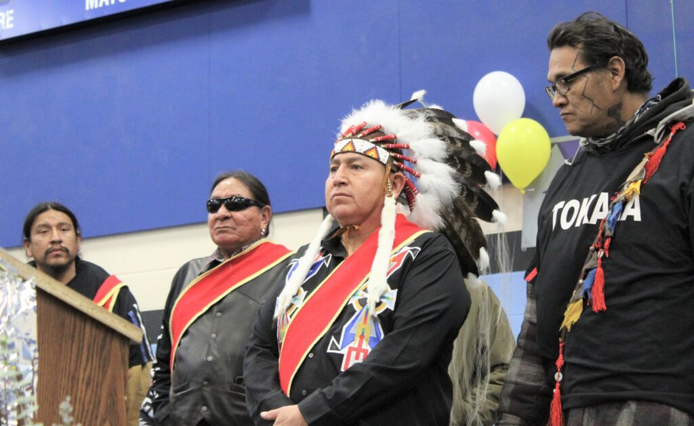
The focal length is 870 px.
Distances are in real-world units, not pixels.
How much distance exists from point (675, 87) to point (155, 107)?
13.6 ft

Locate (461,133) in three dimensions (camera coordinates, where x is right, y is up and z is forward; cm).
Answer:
(36, 25, 274)

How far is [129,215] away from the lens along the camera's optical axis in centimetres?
548

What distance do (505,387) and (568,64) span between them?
764 millimetres

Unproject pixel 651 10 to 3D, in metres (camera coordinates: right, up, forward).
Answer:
(1.45, 0.96, 4.12)

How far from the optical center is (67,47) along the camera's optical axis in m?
5.96

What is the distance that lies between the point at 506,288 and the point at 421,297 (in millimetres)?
1397

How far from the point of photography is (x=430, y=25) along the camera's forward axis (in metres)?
4.72

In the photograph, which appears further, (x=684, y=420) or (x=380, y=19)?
(x=380, y=19)

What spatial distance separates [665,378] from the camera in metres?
1.66

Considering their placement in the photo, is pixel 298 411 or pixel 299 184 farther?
pixel 299 184

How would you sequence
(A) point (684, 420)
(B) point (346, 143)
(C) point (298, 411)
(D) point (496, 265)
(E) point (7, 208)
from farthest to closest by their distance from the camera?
(E) point (7, 208), (D) point (496, 265), (B) point (346, 143), (C) point (298, 411), (A) point (684, 420)

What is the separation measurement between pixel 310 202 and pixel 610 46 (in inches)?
119

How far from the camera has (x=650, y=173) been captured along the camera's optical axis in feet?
5.79

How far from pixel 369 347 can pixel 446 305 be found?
0.69 feet

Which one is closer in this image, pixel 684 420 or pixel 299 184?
pixel 684 420

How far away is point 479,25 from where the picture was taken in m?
4.57

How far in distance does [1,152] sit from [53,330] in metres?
4.66

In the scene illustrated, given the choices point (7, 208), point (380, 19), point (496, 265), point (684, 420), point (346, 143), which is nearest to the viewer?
point (684, 420)

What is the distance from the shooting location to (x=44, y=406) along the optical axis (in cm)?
177

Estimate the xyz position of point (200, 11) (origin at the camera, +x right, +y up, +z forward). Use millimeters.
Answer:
(-928, 1279, 5520)

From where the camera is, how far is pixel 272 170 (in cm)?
505

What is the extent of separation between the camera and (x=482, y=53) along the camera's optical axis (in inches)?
179
